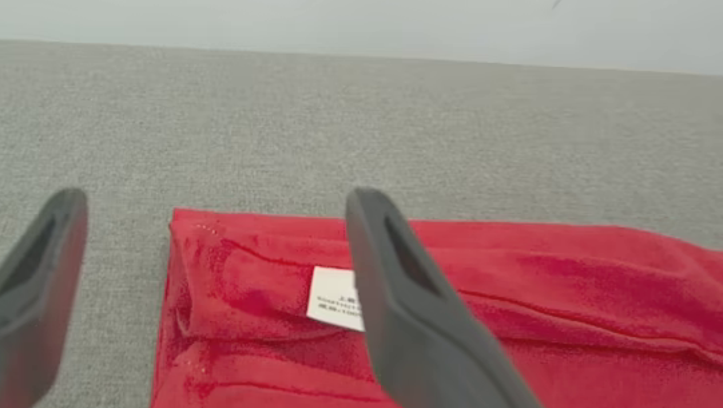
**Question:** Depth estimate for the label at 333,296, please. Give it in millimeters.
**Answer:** 220

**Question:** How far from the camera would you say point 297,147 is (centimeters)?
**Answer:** 33.5

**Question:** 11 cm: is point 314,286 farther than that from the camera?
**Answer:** Yep.

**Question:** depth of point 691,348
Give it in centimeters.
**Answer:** 25.9

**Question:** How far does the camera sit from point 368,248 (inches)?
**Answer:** 3.8

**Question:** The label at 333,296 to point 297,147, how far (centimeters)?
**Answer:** 13.1

